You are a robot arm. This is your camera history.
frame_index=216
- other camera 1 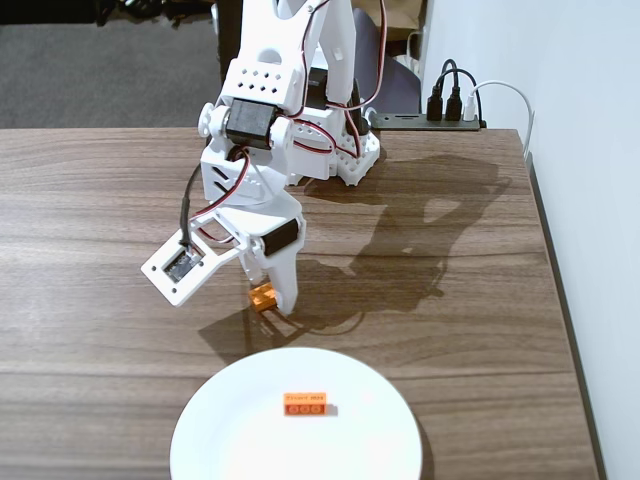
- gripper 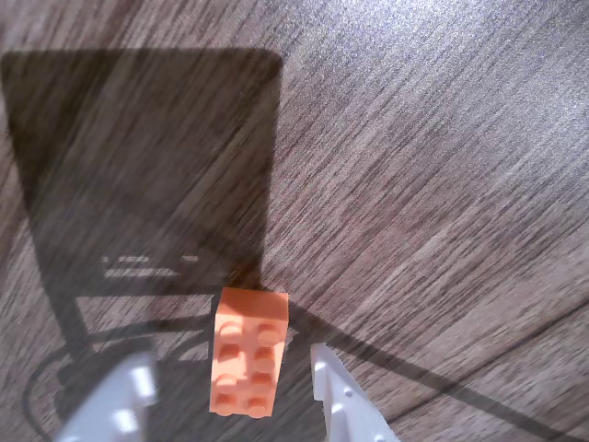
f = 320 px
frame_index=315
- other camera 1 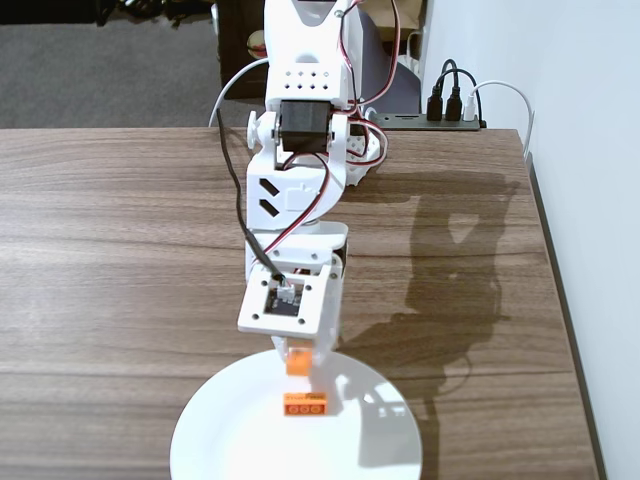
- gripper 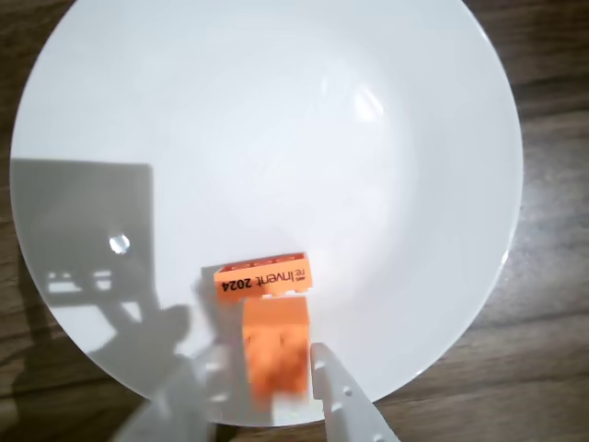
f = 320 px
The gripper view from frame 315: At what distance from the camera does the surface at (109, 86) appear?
13.2 centimeters
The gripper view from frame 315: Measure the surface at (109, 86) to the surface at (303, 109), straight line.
8.1 centimeters
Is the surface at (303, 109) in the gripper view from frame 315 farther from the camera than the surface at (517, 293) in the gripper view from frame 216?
Yes
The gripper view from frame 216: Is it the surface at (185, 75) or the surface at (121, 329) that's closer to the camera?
The surface at (185, 75)
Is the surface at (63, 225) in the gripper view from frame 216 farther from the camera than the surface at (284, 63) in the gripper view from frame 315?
No
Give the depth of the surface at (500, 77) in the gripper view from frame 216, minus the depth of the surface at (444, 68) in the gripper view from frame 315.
-5.5 centimeters
